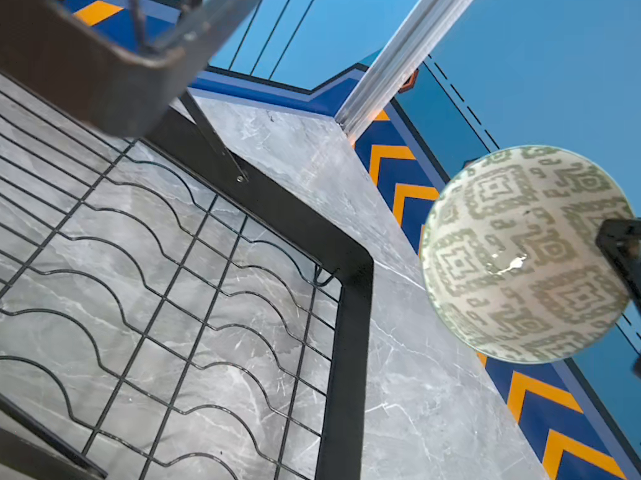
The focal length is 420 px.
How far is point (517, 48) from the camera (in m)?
0.56
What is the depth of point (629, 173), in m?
0.49
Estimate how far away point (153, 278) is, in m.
0.35
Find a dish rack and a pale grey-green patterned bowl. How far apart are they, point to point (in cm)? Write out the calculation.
Dish rack: at (73, 295), depth ≈ 30.6 cm
Pale grey-green patterned bowl: at (528, 295), depth ≈ 28.3 cm
Offset in the image plane ≈ 32.0 cm
Depth offset = 30.6 - 28.3 = 2.3 cm
Straight-line distance = √(offset in the image plane² + depth offset²) = √(32.0² + 2.3²) = 32.1 cm
